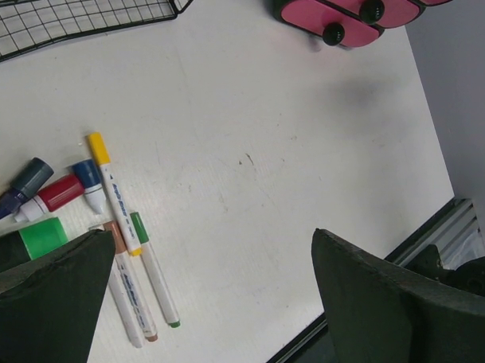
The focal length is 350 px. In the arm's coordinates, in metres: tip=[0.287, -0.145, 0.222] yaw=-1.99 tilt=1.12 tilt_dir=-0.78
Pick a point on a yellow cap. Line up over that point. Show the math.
Yellow cap: at (100, 153)
Spot straight below the gripper: (82, 238)
Gap right in the image ~ 0.010 m
Gap up in the image ~ 0.079 m
Image right, in the arm's axes = (cos(yaw), sin(yaw)) = (cos(-1.99), sin(-1.99)) = (-0.407, -0.913)
Image up, in the arm's axes = (-sin(yaw), cos(yaw)) = (0.913, -0.407)
Move = gap right * image right + gap up * image up = 0.010 * (-0.407, -0.913) + 0.079 * (0.913, -0.407) = (0.068, -0.041) m
Goal = tip + move = (0.287, -0.145) + (0.068, -0.041) = (0.355, -0.186) m
Distance to move = sqrt(0.068**2 + (-0.041)**2) = 0.079 m
Lined up already (within 0.02 m)? 0.079 >= 0.02, so no
